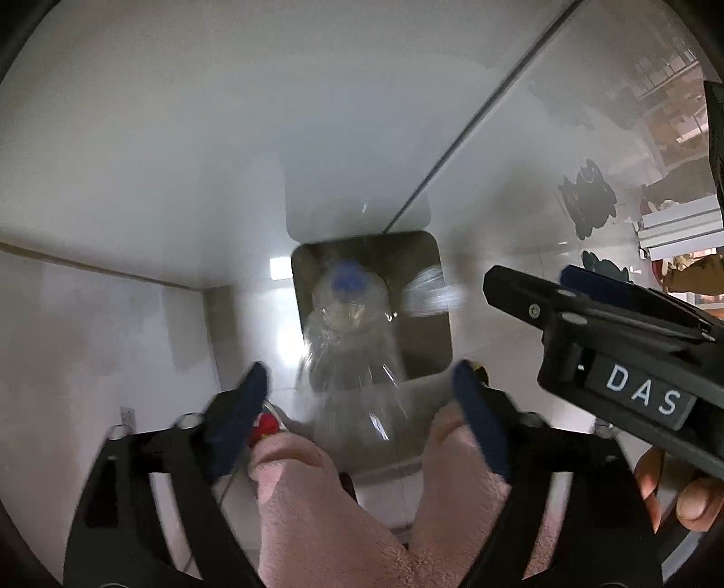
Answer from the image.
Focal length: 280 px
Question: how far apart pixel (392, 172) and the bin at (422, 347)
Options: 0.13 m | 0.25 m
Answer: 0.25 m

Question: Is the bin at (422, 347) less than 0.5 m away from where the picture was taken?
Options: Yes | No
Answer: Yes

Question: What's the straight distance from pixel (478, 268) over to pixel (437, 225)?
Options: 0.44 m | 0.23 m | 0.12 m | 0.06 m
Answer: 0.44 m

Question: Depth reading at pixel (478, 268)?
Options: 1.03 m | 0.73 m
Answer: 0.73 m

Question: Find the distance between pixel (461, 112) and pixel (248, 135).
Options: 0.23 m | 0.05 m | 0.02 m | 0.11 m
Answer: 0.11 m

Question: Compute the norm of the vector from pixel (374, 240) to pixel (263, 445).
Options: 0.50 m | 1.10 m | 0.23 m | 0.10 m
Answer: 0.50 m

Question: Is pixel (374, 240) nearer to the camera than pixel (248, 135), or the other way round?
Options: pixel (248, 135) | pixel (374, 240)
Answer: pixel (248, 135)

